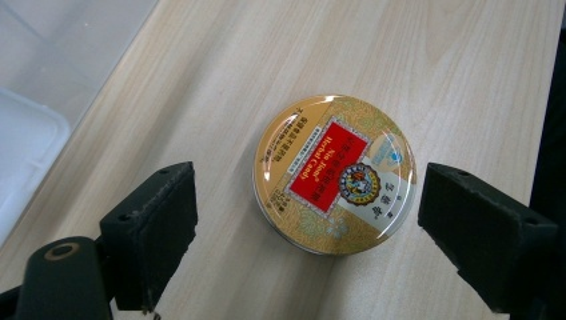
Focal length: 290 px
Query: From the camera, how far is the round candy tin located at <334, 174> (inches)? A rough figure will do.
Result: About 5 in.
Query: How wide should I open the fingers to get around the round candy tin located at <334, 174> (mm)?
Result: I'd estimate 69 mm.
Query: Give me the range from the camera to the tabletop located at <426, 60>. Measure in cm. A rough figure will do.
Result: Somewhere near 17 cm.
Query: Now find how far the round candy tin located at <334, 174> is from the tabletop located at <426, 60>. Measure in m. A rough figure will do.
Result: About 0.10 m.
